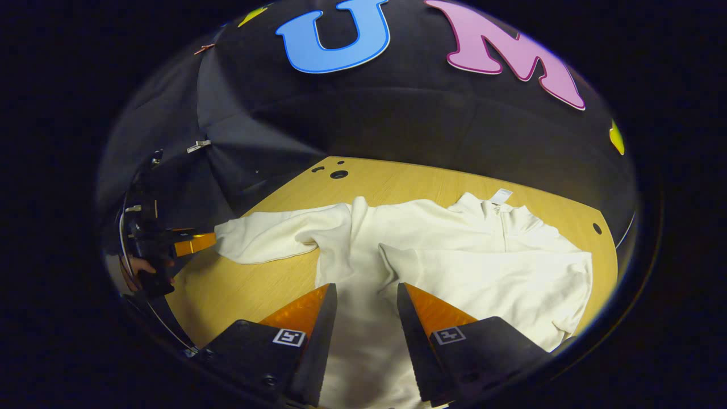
> In this picture, how far from the camera is the wooden table at 238,289? Round it. Tell me briefly.
I'd say 0.24 m.
> Let me check the distance from the cream sweatshirt at 454,239 to the wooden table at 238,289. Round it. Tell me briefly.
Roughly 0.40 m in a straight line.
> Tell me the distance between the camera and the cream sweatshirt at 454,239. Round it. Tell me briefly.
I'd say 0.28 m.
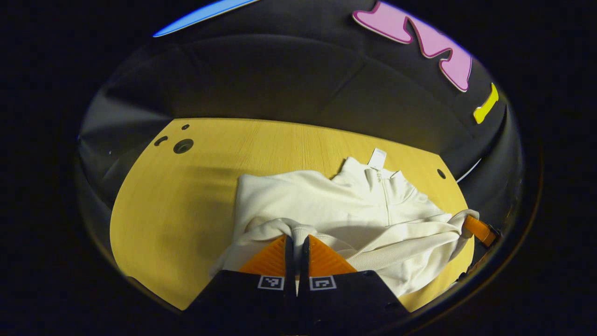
> In this picture, how far from the camera is the wooden table at 186,196? Round it. Tell me briefly.
I'd say 0.21 m.
> Let me check the distance from point 406,136 to the wooden table at 186,196. Round it. Tell me briefly.
Roughly 0.62 m in a straight line.
> Tell me the distance between the camera and the cream zip-neck garment at 326,205. Round it. Tell me briefly.
I'd say 0.24 m.
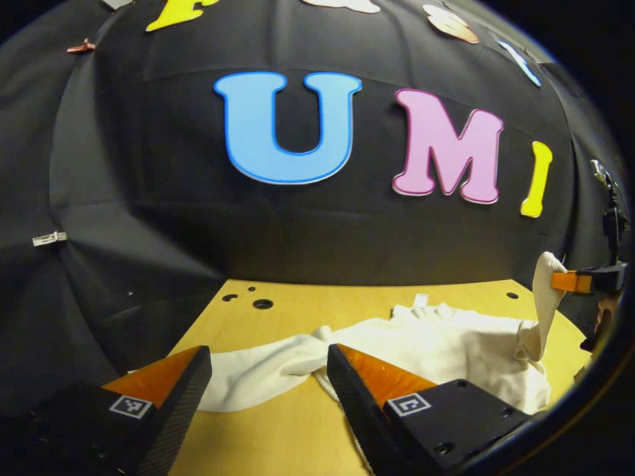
> In this picture, how far from the camera is the white garment at 449,349? Round it. Tell me briefly.
I'd say 0.42 m.
> Let me check the distance from point 228,382 to the white garment at 449,349. Round it. Tell me briefly.
Roughly 0.45 m in a straight line.
> Tell me the distance between the camera and point 270,187. Round it. Tell me briefly.
I'd say 0.56 m.
